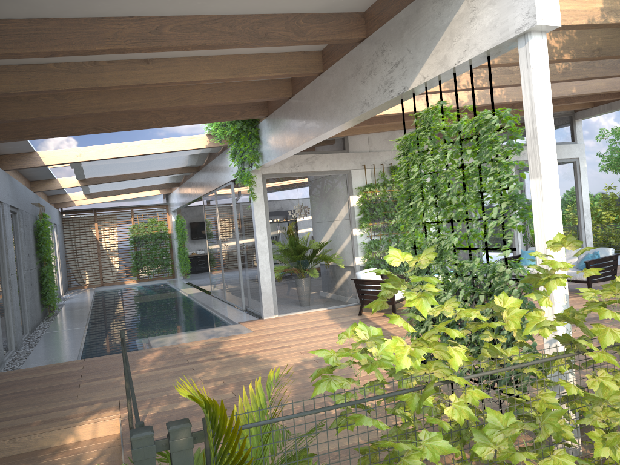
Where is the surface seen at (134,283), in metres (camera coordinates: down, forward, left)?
(2.05, 21.55, 7.06)

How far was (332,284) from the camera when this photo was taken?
407 inches

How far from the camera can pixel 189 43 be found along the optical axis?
4.69 metres

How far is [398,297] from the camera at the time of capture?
9003mm

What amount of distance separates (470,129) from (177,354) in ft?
17.3

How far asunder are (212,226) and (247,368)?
7.79 m

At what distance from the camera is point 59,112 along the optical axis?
6.37 metres

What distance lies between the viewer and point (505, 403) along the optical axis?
446 cm

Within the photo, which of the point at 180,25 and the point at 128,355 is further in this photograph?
the point at 128,355

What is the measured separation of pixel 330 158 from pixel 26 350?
6273 millimetres

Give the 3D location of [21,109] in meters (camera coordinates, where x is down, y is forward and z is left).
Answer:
(-1.43, 6.22, 3.34)

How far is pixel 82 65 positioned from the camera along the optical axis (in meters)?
5.42

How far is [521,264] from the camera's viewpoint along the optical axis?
3804 mm

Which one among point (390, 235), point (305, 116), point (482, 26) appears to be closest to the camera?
point (482, 26)

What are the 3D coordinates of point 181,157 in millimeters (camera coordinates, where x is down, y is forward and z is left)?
(-1842, 13124, 3130)

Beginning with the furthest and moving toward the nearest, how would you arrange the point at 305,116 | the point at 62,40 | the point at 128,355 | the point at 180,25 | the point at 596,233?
1. the point at 596,233
2. the point at 128,355
3. the point at 305,116
4. the point at 180,25
5. the point at 62,40

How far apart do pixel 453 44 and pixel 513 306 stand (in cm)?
215

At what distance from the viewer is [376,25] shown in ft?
16.8

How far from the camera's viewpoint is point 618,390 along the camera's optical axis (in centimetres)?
242

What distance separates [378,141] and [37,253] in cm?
808

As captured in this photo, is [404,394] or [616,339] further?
[616,339]

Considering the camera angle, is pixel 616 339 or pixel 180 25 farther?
pixel 180 25

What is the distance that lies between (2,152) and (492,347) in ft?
30.7
